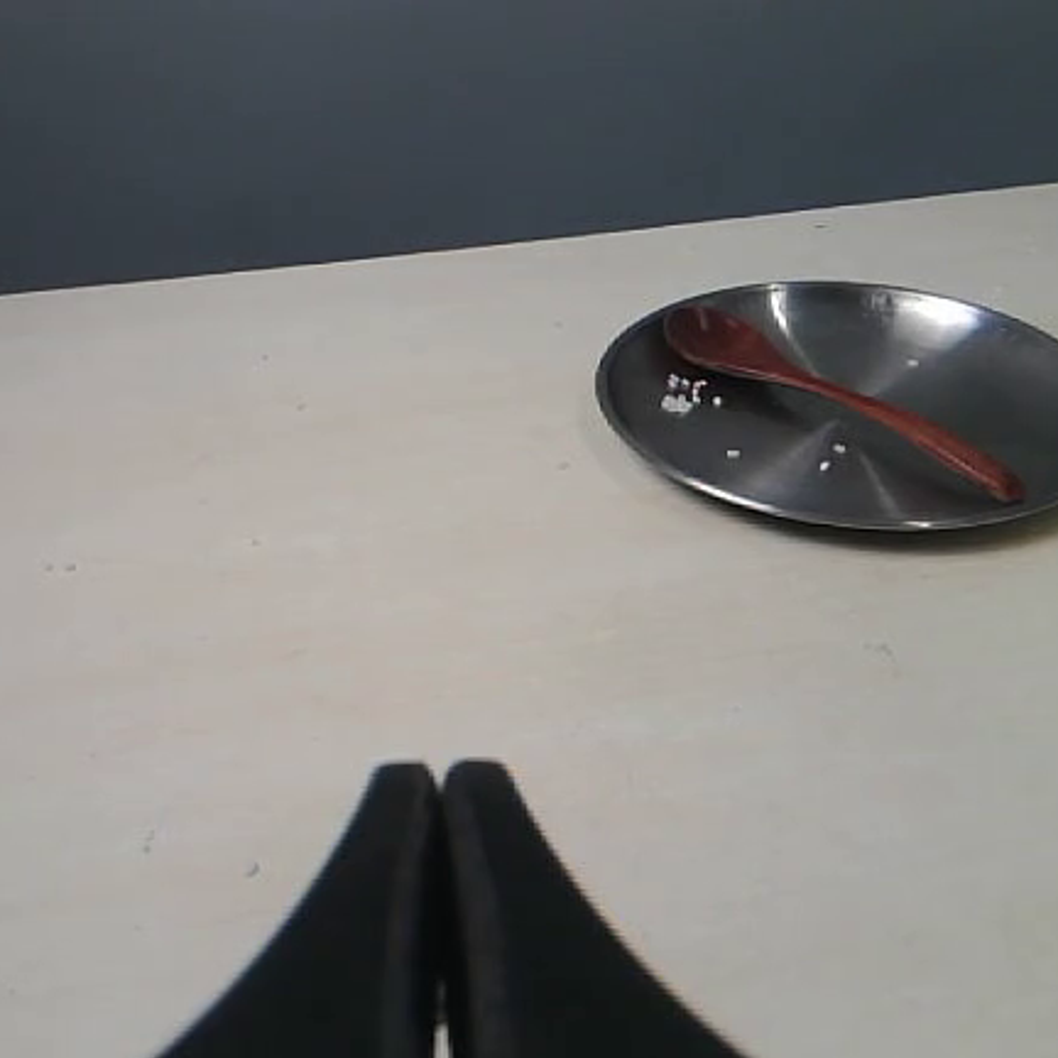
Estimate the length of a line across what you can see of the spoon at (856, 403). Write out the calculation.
Real size ≈ 16.0 cm
Endpoints: (666, 319), (1017, 475)
Apparent size = √((1017 - 666)² + (475 - 319)²) = 384 px
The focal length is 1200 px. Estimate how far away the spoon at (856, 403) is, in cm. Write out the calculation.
Depth = focal length × real size / apparent size = 1200 × 16.0 / 384 = 50.0 cm
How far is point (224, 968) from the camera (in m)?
0.298
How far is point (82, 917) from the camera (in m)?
0.312
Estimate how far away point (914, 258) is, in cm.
62.4
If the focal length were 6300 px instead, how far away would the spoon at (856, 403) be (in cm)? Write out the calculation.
Depth = focal length × real size / apparent size = 6300 × 16.0 / 384 = 262.5 cm
